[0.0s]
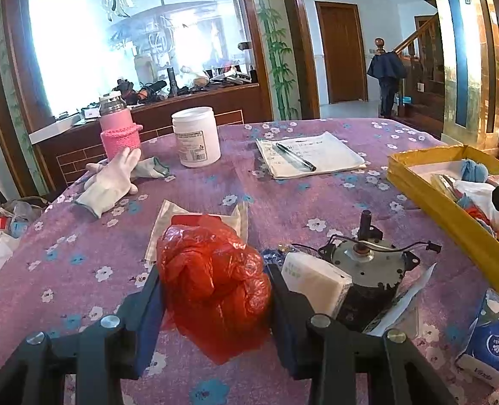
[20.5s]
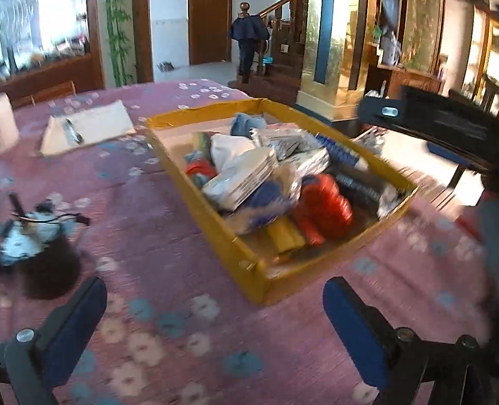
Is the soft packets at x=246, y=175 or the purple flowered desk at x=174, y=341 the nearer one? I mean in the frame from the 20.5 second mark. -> The purple flowered desk.
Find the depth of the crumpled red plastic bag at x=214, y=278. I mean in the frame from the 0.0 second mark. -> 9.7 centimetres.
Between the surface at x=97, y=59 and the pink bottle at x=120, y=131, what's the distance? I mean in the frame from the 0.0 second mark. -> 107.9 centimetres.
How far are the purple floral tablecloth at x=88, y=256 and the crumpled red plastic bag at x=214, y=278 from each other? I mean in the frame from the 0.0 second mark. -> 27.4 centimetres.
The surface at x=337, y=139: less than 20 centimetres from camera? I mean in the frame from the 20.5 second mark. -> No.
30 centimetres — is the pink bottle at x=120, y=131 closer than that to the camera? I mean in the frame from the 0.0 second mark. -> No.
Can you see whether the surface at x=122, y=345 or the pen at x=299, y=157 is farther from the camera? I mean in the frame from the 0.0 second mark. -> The pen at x=299, y=157.
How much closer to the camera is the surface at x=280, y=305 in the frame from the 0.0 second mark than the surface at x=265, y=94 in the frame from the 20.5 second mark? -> 275.5 centimetres.
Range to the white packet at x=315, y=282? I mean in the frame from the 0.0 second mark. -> 15.6 centimetres.
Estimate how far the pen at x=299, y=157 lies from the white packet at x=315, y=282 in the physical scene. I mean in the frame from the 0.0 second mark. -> 33.8 centimetres.
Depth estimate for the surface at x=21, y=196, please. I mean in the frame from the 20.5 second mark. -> 25.4 centimetres.
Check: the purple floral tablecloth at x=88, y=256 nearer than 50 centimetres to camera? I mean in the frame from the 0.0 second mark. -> Yes.
